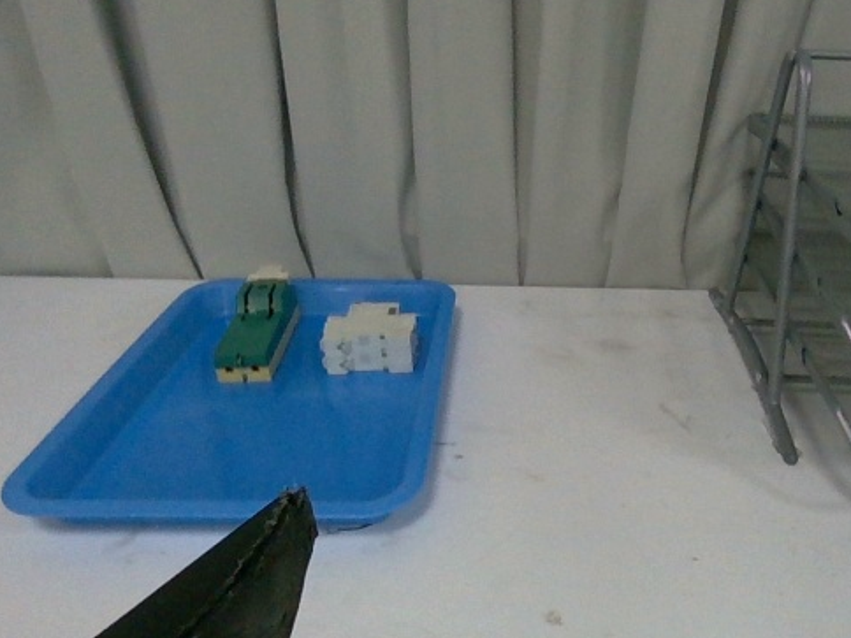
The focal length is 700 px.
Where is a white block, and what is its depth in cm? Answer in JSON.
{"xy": [370, 341], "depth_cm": 59.5}
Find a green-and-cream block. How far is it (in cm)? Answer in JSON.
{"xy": [257, 329], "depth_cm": 61.4}
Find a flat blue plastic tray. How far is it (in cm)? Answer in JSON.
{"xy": [155, 449], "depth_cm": 52.6}
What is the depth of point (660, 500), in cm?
48.2
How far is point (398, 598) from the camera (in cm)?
40.9
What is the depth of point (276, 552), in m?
0.09
